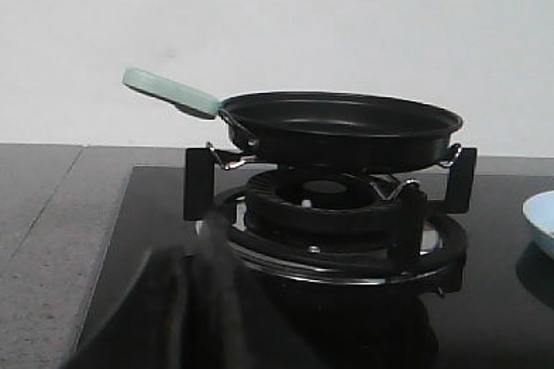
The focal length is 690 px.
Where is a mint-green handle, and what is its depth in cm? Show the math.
Pixel: (172, 90)
Edge pixels: (124, 75), (219, 112)
Size in the image = √((219 - 124)² + (112 - 75)²) = 102 px
Real size ≈ 6.0 cm
Distance from the camera = focal length × real size / size in the image = 690 × 6.0 / 102 = 40.6 cm
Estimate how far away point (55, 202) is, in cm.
56.5
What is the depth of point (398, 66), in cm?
73.7
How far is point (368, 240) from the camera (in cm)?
43.3
